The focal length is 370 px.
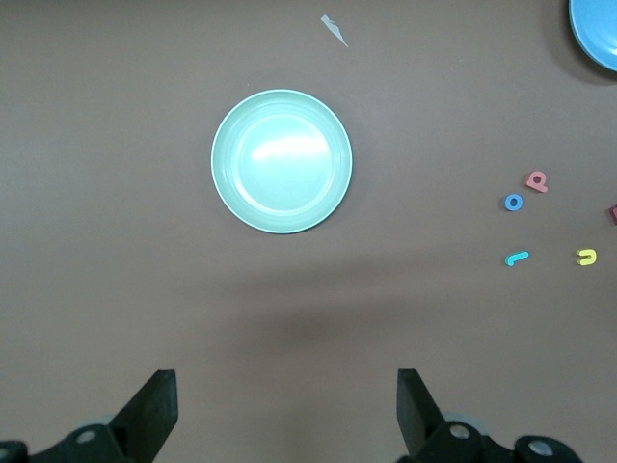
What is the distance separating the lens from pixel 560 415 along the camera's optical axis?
0.586 m

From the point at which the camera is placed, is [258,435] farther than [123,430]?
Yes

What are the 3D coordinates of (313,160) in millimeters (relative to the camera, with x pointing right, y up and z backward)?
(3, 108, -539)

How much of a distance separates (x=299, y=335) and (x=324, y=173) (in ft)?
0.817

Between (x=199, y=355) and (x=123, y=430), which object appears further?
(x=199, y=355)

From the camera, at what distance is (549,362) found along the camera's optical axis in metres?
0.575

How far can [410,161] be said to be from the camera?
1.776ft

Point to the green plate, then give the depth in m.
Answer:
(282, 161), 0.540 m

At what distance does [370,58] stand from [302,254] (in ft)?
0.972

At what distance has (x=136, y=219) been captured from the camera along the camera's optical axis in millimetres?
558

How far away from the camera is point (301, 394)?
0.589 meters

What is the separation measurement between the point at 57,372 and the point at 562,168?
0.836m

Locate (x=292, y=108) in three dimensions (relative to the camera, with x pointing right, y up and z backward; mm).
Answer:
(-27, 179, -525)

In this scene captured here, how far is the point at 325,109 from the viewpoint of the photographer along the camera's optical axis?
0.512 meters

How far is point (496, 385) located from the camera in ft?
1.907

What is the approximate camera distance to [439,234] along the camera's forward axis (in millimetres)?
554

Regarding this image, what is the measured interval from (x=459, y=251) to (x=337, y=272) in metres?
0.184

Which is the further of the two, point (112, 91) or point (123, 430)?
point (112, 91)
